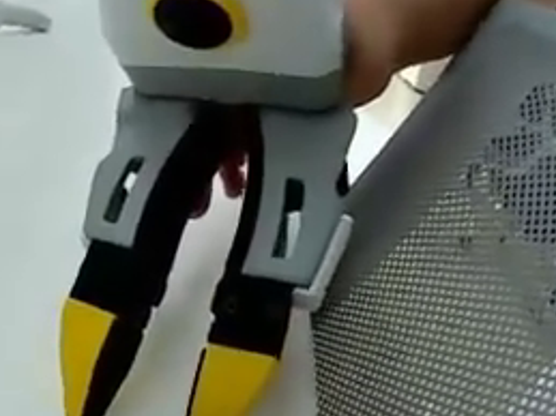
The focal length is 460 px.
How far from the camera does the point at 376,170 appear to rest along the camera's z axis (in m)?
0.25

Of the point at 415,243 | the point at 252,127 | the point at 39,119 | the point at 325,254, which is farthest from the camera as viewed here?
the point at 39,119

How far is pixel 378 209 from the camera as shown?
24.7 centimetres

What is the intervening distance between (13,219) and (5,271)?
44mm

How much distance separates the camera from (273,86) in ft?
0.46

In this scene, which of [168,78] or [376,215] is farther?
[376,215]

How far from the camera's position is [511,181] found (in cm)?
18.9

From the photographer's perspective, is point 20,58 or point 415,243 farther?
point 20,58

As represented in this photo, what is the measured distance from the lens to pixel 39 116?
330 millimetres

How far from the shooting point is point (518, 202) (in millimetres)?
182

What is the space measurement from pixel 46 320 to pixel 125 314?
58mm

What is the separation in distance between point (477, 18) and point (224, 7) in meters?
0.19

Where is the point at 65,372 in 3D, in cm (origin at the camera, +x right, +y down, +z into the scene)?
(-6.8, 5.4, 13.0)

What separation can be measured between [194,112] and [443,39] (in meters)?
0.16

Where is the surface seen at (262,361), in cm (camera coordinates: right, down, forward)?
(-0.3, 4.3, 12.5)

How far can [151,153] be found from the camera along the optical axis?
0.509 feet

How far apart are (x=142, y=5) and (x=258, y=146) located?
61 mm

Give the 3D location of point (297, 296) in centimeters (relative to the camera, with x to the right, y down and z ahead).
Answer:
(0.6, 2.6, 13.5)

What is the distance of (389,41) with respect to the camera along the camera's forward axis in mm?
216

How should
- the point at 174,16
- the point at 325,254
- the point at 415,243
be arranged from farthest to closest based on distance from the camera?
the point at 415,243 → the point at 325,254 → the point at 174,16

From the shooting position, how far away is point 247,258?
0.14 m

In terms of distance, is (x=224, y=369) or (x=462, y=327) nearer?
(x=224, y=369)
